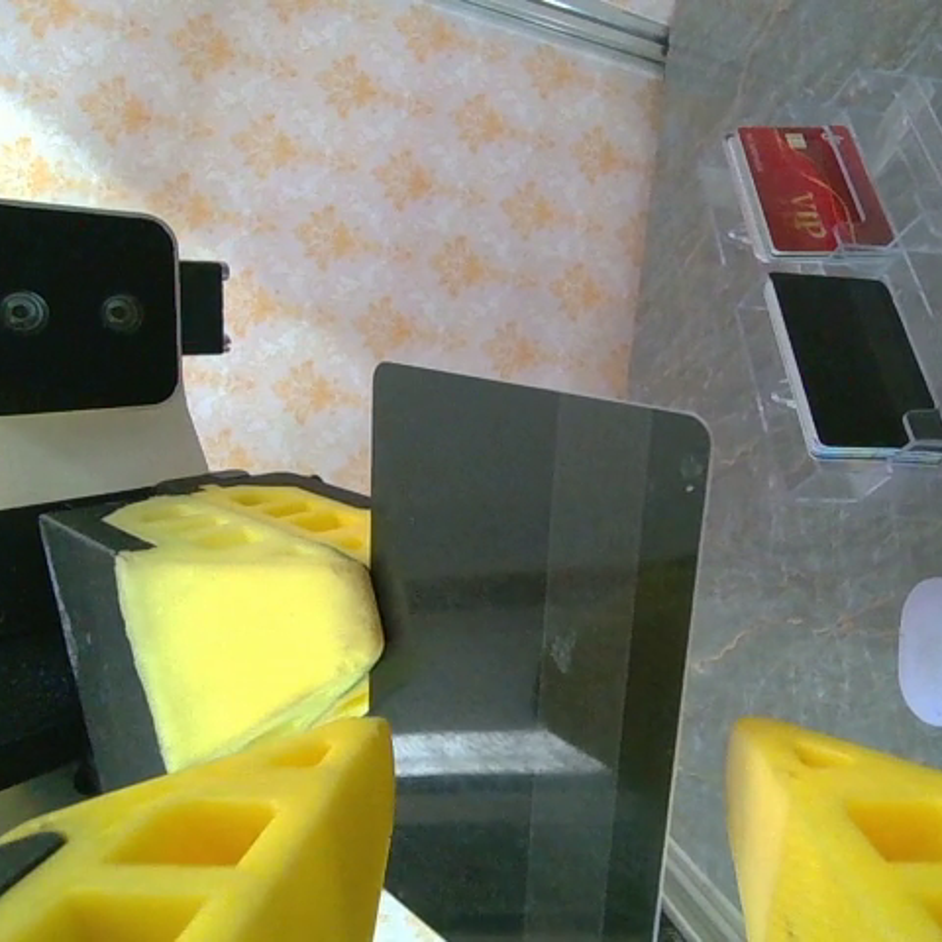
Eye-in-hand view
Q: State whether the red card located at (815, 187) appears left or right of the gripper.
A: right
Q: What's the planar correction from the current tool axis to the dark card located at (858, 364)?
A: right: 4.6 inches; down: 0.9 inches
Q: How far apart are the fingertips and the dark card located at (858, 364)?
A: 9.8 inches
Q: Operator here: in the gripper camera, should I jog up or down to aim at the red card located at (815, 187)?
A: up
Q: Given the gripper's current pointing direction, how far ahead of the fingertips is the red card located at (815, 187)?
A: 11.7 inches
